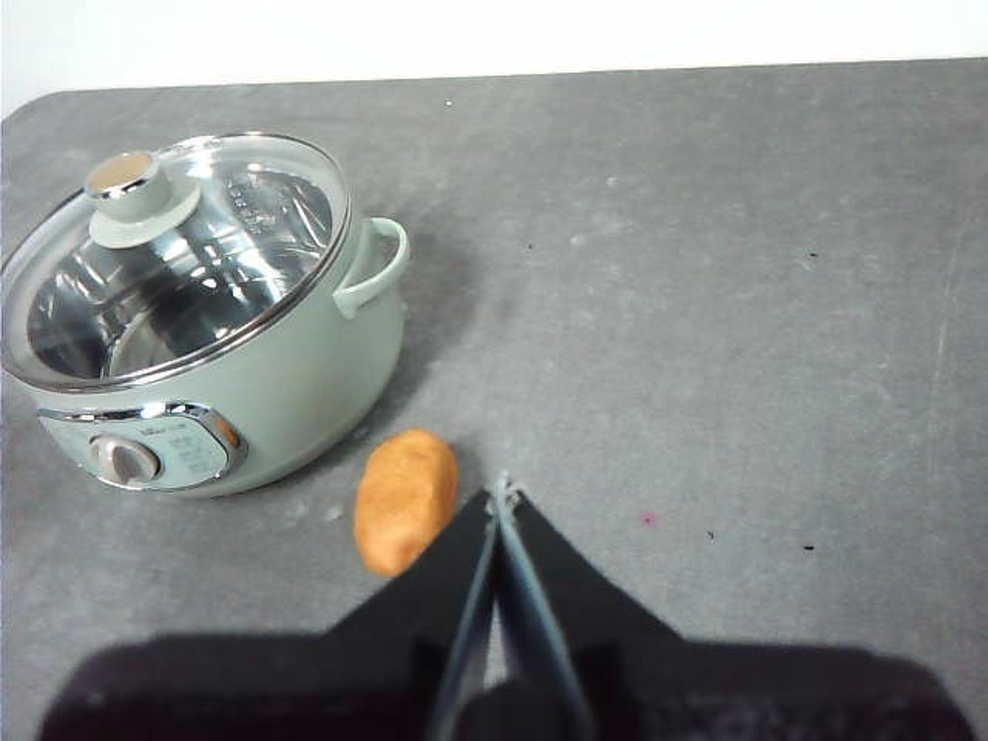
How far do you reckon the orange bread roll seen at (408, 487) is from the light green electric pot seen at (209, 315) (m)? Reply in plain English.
Straight-line distance, the orange bread roll seen at (408, 487) to the light green electric pot seen at (209, 315): 0.261 m.

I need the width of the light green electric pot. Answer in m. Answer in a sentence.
Edge to edge, the light green electric pot spans 0.239 m.

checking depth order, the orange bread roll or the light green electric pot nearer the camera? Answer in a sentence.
Comparing how far the orange bread roll and the light green electric pot are from the camera, the nearer is the orange bread roll.

